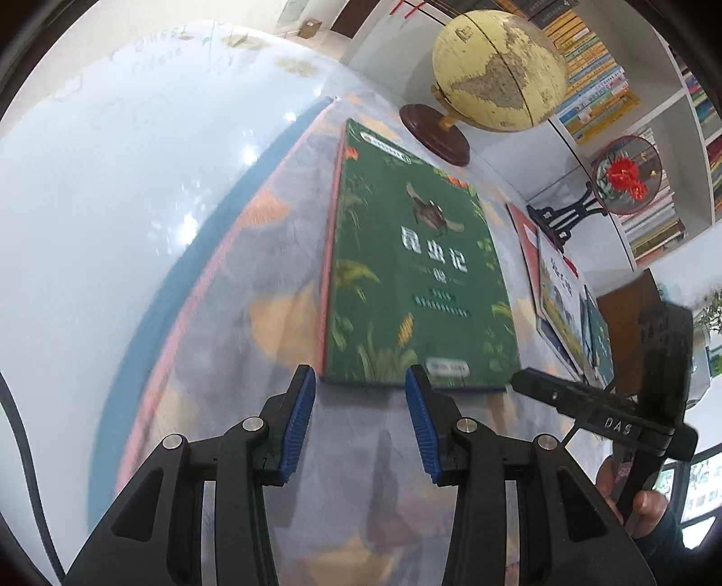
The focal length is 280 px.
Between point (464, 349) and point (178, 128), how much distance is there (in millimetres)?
283

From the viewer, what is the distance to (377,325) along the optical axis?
5.96 inches

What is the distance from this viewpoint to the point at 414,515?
135 mm

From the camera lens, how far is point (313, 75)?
0.29 metres

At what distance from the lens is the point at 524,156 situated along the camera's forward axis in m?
0.44

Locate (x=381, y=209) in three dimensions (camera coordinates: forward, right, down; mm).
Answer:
(188, 17, -64)

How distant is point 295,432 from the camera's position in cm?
8.0

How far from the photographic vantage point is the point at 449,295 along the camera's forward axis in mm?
189

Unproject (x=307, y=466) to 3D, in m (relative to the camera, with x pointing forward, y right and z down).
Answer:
(0.122, -0.025, 0.084)

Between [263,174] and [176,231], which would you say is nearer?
[176,231]

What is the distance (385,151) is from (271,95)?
0.489ft

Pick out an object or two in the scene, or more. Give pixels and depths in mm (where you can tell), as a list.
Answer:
- counter [252, 280]: 145 mm
- green book [418, 280]: 179 mm
- yellow globe [499, 72]

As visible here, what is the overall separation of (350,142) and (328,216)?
7.5 centimetres

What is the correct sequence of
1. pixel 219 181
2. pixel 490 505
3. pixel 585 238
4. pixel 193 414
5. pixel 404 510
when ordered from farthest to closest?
pixel 585 238
pixel 219 181
pixel 404 510
pixel 193 414
pixel 490 505

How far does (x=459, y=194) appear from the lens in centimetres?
25.6

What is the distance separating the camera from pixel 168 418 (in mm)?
99

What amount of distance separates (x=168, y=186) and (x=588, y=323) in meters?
0.66

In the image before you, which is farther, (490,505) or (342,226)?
(342,226)
